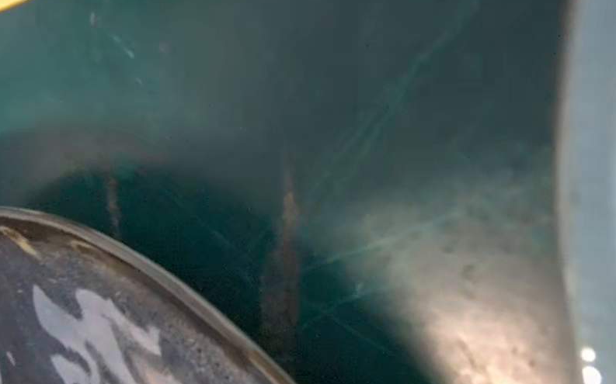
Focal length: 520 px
1. what's the real distance the surface at (99, 132) to the surface at (398, 277)
A: 3.5 cm
B: 7.6 cm
C: 5.2 cm
B: 7.6 cm
2. Estimate the distance between the camera and the surface at (606, 367).
A: 16.3 cm
B: 7.9 cm
C: 3.8 cm
D: 33.8 cm
B: 7.9 cm
3. If you measured from the camera, would the surface at (246, 99) or the surface at (99, 132) be closer?
A: the surface at (99, 132)
B: the surface at (246, 99)
B: the surface at (246, 99)
4. Guess how far the surface at (206, 30) is from the lens.
A: 9.8 cm
B: 2.0 cm
C: 0.9 cm
D: 4.5 cm
A: 9.8 cm
5. Depth estimate for the surface at (107, 171), please.
A: 25.4 cm
B: 5.9 cm
C: 12.2 cm
C: 12.2 cm
6. Determine the distance from the surface at (206, 30) to the surface at (606, 367).
A: 1.8 cm
B: 3.9 cm
C: 8.2 cm
C: 8.2 cm
7. From where the camera stands, is the surface at (398, 277) or the surface at (21, 99) closer?
A: the surface at (21, 99)
B: the surface at (398, 277)
B: the surface at (398, 277)
8. what is distance between the surface at (246, 99) and the surface at (21, 99)
A: 3.4 cm
B: 7.5 cm
B: 7.5 cm
